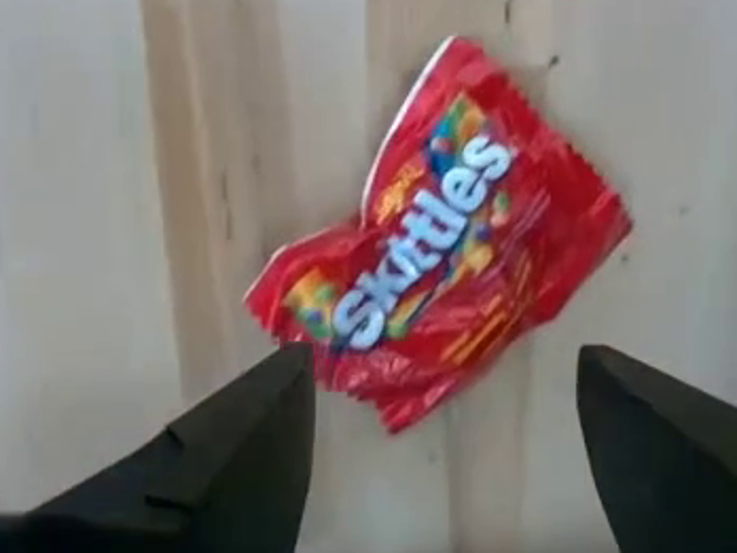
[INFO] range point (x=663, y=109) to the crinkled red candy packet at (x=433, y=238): 7.2cm
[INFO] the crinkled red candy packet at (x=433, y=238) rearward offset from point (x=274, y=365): 5.6cm
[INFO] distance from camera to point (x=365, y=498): 18.9cm
